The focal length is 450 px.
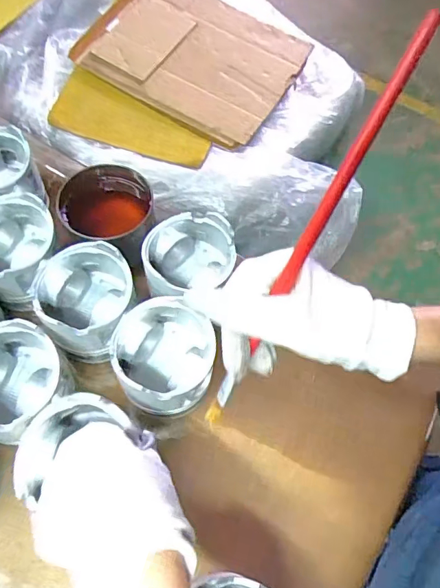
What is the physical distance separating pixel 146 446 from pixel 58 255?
0.201 metres

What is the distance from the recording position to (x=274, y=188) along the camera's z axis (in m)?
1.336

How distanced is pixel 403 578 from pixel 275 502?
13.4cm

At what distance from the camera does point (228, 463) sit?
1.413ft

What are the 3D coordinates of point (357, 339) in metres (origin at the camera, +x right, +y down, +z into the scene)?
(0.086, 0.029, 0.285)

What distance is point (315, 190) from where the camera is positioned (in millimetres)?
1362

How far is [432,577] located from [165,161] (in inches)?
50.75

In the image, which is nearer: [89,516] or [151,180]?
[89,516]

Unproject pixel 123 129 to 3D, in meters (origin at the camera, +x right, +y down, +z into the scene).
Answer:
(-0.304, -0.518, 1.429)

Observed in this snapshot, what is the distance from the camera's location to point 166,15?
1.567 m

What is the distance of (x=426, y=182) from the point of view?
174.7cm

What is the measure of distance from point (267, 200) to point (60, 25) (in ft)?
3.250

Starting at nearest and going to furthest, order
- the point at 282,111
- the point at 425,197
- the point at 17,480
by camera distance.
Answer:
the point at 17,480, the point at 282,111, the point at 425,197

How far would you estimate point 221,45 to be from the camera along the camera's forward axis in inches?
60.57

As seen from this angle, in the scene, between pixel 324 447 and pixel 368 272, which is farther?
pixel 368 272

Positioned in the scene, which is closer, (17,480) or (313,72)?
(17,480)

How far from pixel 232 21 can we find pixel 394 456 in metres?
1.615

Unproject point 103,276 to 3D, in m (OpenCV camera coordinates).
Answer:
(-0.123, -0.018, 0.480)

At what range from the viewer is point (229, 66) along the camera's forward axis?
1.510 m

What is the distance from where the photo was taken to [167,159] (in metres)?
1.416

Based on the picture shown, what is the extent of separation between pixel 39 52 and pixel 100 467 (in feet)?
5.383

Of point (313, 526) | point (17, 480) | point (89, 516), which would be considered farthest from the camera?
point (313, 526)

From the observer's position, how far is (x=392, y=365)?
28.4 cm
